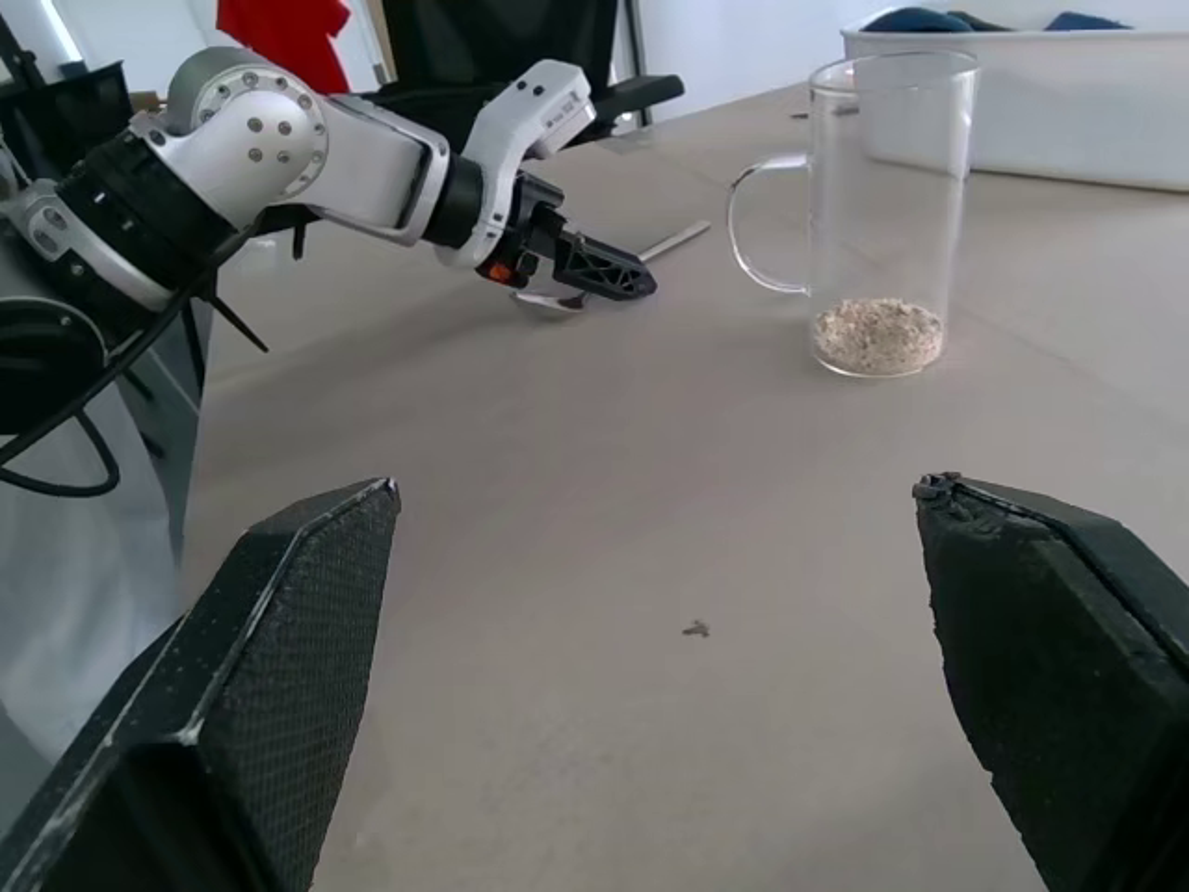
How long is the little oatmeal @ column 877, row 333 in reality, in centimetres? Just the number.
5.2
